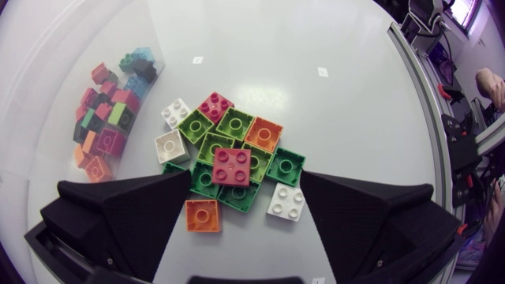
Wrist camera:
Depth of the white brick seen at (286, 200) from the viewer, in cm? Somewhere near 15.6 centimetres.
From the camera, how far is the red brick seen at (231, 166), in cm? It's about 14.7 centimetres away.
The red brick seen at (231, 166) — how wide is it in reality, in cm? Just about 3.1 centimetres.
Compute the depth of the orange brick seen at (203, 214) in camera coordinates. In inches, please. 6.1 inches from the camera.
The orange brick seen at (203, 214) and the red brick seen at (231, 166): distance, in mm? Straight line: 60 millimetres.
